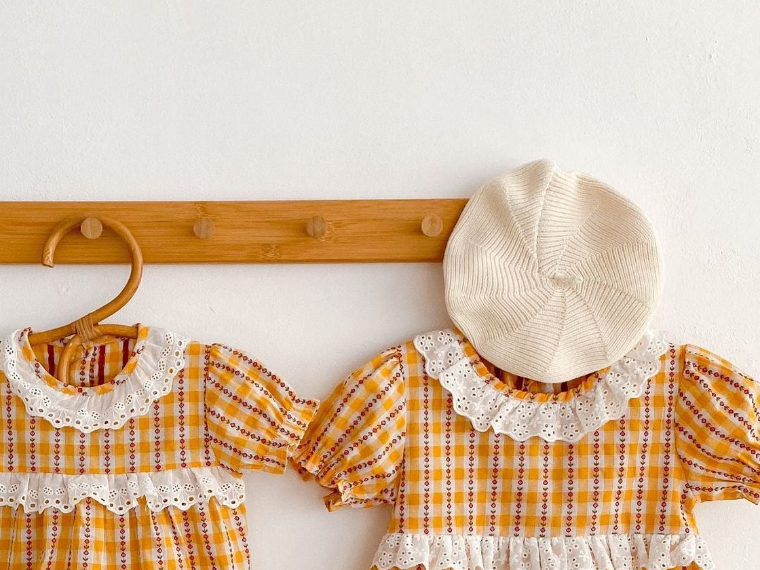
<question>Depth reading at the rattan hanger (cm)?</question>
<answer>155 centimeters</answer>
<question>What's the distance from my viewpoint to the puff sleeve located at (x=359, y=435) (cm)?</question>
<answer>156 centimeters</answer>
<question>Depth estimate for the ribbed knit hat, please. Measure in cm.</question>
<answer>155 centimeters</answer>
<question>Can you tell if the wooden coat rack is more than 300 centimeters away from the camera? Reply YES or NO.</question>
<answer>NO</answer>
<question>I'd like the distance from the camera to the point at (x=123, y=212). Measure in cm.</question>
<answer>158 centimeters</answer>
<question>Is the point at (x=505, y=118) less than 300 centimeters away from where the picture was taken? Reply YES or NO.</question>
<answer>YES</answer>
<question>Give the depth of the point at (x=219, y=186) relative to the camera. Measure in cm.</question>
<answer>160 centimeters</answer>
<question>i need the depth for the point at (x=504, y=416)
Measure in cm.</question>
<answer>157 centimeters</answer>
